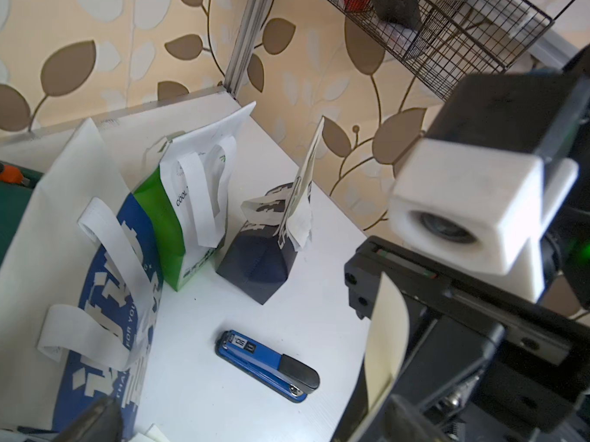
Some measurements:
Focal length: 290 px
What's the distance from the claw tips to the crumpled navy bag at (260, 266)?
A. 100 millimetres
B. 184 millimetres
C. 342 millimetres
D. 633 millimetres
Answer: C
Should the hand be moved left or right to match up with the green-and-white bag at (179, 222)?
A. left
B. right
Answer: A
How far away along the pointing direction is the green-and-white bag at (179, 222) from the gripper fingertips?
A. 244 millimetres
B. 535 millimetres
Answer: A
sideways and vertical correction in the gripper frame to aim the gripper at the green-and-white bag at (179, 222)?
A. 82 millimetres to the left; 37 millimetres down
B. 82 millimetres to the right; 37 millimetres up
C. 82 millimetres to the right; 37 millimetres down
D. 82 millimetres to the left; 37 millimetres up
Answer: A
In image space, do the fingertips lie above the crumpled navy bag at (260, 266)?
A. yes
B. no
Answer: B
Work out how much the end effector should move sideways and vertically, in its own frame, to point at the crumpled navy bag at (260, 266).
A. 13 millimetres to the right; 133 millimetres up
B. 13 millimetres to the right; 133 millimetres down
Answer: B
